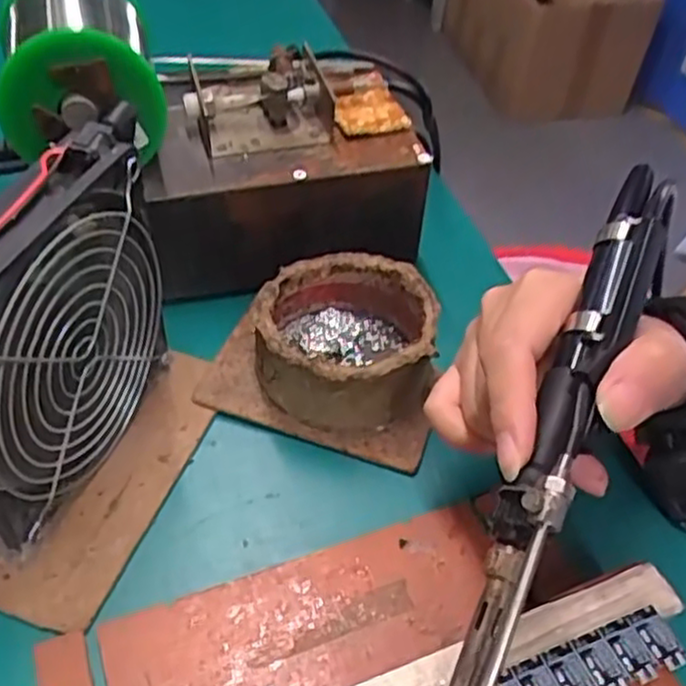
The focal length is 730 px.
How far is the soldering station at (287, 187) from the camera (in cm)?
39.9
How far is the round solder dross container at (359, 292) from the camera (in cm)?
34.7
